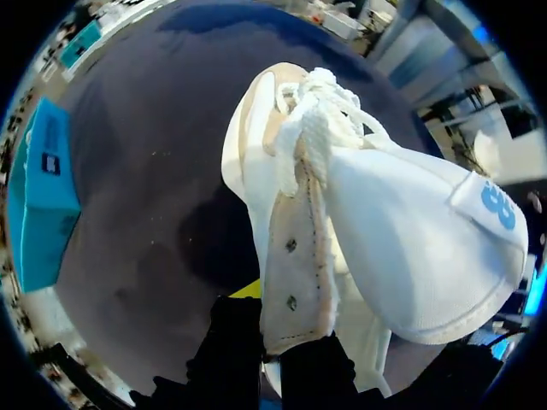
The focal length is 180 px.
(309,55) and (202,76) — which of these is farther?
(309,55)

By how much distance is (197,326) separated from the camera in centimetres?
20.2

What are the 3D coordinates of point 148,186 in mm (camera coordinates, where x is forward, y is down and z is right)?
(208, -31, -172)

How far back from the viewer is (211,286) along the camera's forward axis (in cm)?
20.9

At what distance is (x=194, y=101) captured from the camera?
0.726 ft

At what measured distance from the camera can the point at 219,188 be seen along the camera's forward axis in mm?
218

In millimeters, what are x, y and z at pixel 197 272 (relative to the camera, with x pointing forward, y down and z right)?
(208, 82, -96)

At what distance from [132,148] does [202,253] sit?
0.200 meters

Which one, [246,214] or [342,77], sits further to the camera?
[342,77]

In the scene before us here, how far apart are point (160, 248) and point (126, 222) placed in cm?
7.3

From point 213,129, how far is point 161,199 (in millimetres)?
118

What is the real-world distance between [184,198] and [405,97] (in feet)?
1.566

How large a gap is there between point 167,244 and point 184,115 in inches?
7.30

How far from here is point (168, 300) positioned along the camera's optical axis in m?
0.201

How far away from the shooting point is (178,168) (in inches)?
8.42

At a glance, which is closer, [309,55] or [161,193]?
[161,193]

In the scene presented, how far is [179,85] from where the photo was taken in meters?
0.221

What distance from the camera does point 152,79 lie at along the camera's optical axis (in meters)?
0.217

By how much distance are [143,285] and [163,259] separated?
64mm

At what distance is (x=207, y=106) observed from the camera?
22.3cm

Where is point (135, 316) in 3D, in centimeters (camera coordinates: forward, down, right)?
(19.2, 17.5, -22.3)
